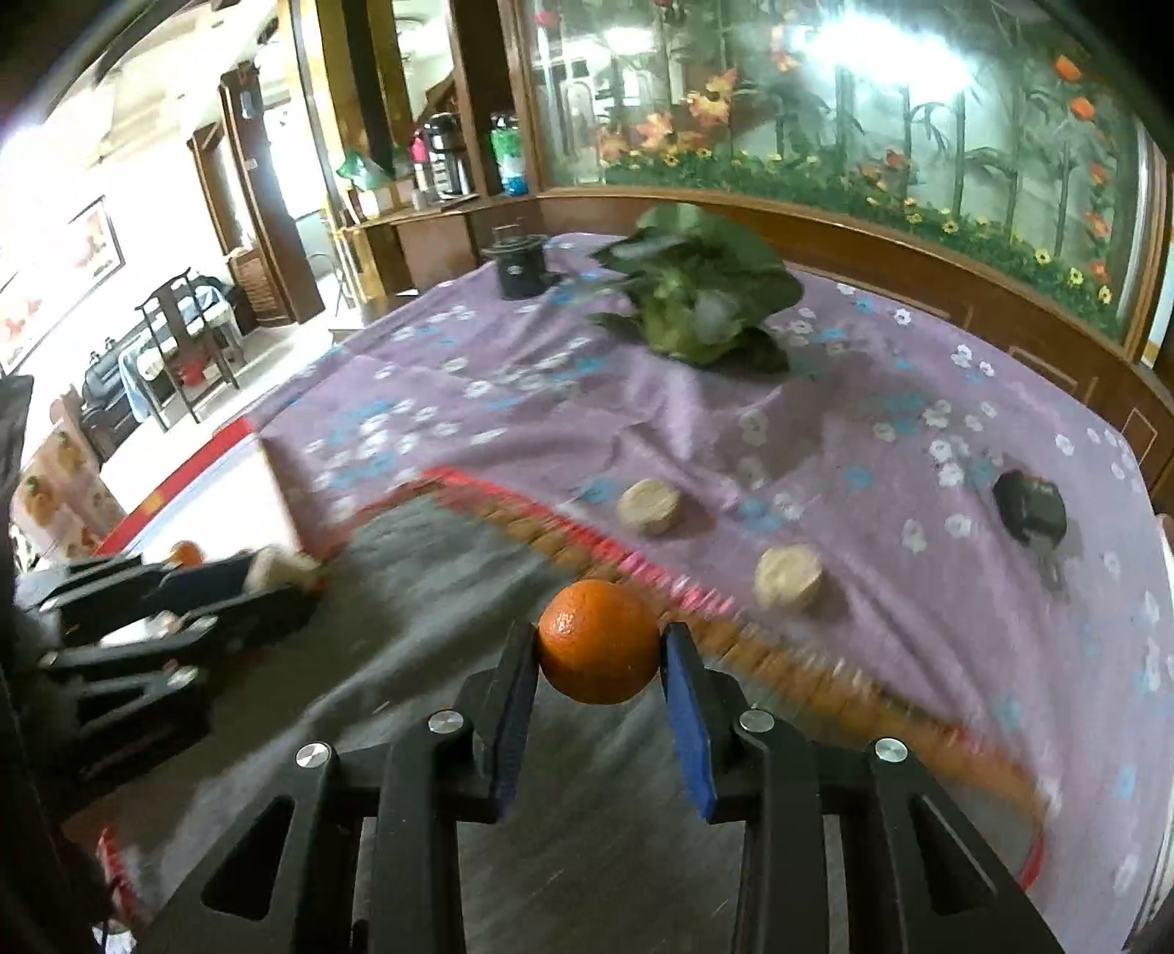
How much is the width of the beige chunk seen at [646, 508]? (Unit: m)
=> 0.028 m
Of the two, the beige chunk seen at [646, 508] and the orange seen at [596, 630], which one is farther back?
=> the beige chunk
